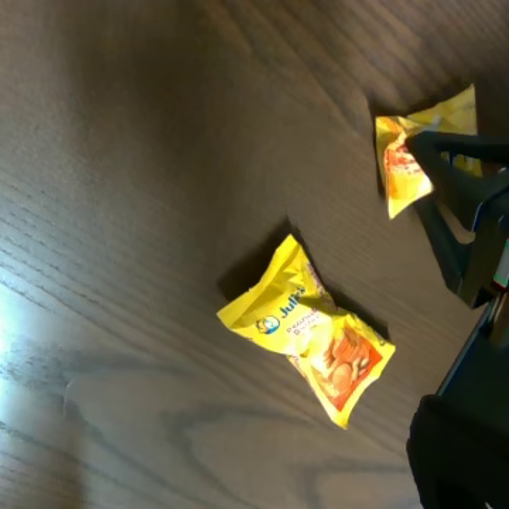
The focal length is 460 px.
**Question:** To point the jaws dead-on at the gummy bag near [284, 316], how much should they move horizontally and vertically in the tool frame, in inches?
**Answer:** Shift 2.0 in right and 3.0 in down.

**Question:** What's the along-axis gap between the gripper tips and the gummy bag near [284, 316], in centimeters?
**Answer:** 15.4 cm along the approach axis.

